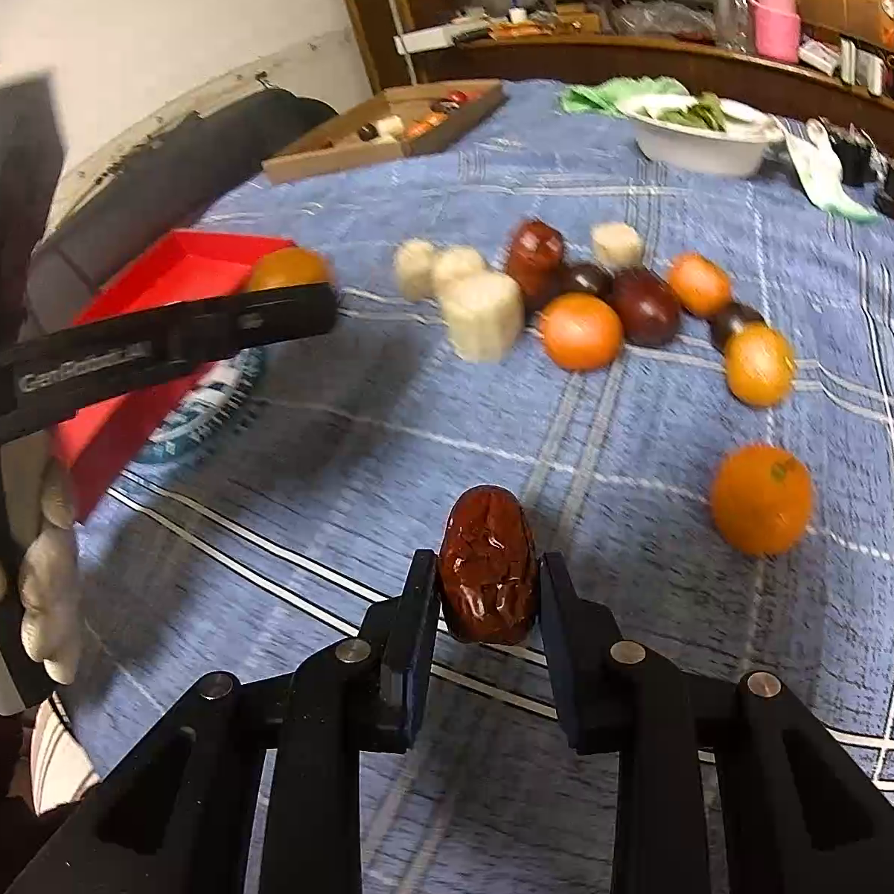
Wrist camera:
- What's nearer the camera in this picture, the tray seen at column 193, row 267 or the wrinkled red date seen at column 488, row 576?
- The wrinkled red date
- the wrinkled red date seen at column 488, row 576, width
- 0.024 m
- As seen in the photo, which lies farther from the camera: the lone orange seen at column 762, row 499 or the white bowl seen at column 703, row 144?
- The white bowl
